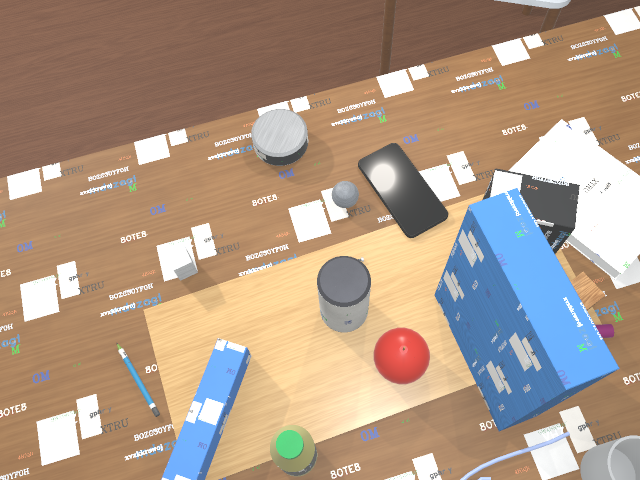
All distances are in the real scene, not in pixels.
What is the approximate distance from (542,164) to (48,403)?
2.511 ft

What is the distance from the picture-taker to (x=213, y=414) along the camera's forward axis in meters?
0.813

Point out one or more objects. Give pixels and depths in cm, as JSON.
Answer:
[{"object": "bottle", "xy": [293, 450], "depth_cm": 71.8}]

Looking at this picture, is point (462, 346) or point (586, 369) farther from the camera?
point (462, 346)

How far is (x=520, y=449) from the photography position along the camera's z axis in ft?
2.720

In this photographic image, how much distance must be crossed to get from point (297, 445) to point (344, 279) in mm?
200

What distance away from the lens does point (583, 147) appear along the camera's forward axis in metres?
0.971

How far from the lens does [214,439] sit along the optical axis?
2.671ft

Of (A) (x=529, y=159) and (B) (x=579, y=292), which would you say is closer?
(B) (x=579, y=292)

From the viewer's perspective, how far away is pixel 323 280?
797 millimetres

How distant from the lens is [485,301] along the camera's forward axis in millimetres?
710

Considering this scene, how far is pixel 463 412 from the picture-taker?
850 mm

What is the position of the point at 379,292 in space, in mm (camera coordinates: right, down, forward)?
(83, 73, 917)

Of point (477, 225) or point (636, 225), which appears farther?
point (636, 225)

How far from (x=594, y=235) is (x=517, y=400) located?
31.3 cm

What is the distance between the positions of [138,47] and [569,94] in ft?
4.700

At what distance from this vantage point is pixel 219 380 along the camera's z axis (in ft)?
2.721

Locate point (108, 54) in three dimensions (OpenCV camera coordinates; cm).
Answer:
(-65.4, -57.3, 203.3)
